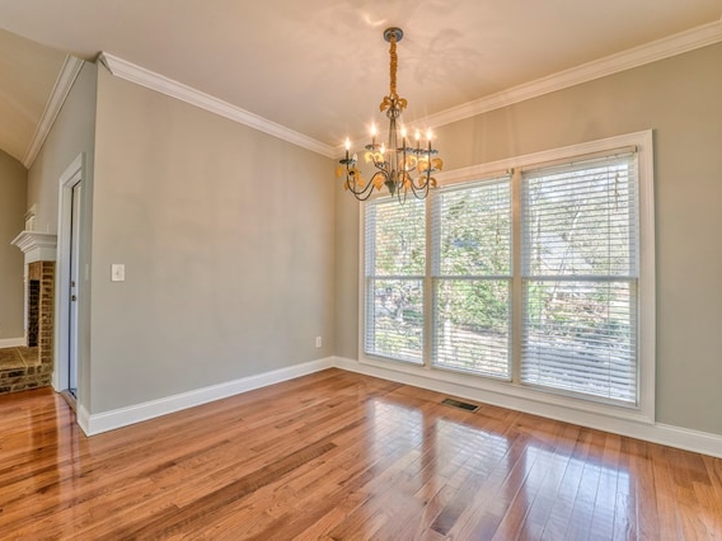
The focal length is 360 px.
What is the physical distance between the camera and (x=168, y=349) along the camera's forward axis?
10.2 ft

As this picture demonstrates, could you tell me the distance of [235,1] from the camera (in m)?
2.16

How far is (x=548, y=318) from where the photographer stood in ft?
9.61

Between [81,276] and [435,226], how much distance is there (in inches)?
123

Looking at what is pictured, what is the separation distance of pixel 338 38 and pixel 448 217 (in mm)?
1855

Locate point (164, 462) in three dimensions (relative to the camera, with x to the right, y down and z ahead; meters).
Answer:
(-1.23, 1.21, 2.26)

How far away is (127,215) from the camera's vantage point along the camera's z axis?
2871 millimetres

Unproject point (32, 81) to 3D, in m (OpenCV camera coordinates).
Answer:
(-3.26, -1.88, 3.63)

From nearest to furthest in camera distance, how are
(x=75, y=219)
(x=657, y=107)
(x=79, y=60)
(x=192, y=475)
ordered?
(x=192, y=475) < (x=657, y=107) < (x=79, y=60) < (x=75, y=219)

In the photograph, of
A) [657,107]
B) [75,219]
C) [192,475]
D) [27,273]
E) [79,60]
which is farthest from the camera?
[27,273]

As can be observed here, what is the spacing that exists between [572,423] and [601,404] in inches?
10.9

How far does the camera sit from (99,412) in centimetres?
270

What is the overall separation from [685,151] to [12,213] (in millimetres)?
8795

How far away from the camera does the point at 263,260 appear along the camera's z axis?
3.84m

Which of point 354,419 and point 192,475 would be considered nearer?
point 192,475

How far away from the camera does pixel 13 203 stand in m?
6.07

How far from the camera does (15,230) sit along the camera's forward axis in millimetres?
6082

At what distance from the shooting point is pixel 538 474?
2084 millimetres

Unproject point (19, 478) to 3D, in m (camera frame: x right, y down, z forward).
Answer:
(-1.96, 1.19, 2.10)

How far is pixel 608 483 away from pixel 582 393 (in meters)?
0.86

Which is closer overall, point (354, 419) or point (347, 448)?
point (347, 448)

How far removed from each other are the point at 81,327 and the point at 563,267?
12.8 feet

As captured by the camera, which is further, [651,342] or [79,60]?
[79,60]
